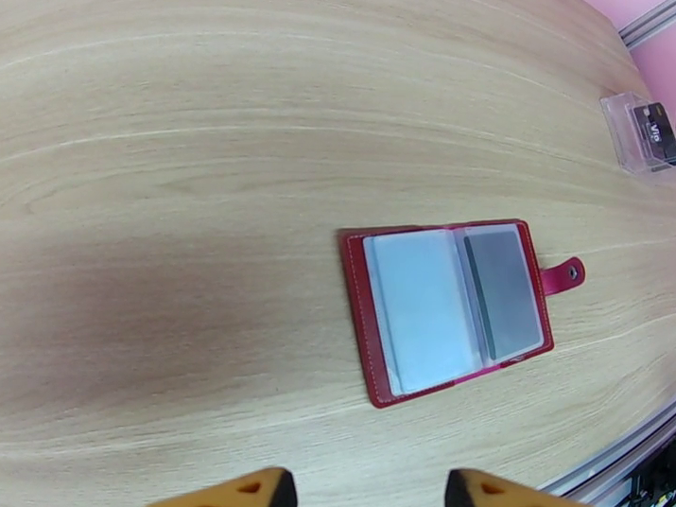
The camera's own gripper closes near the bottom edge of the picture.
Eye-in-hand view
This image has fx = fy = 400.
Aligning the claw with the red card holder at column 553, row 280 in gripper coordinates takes 14 centimetres right and 4 centimetres down.
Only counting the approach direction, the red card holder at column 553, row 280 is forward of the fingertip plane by 20 centimetres.
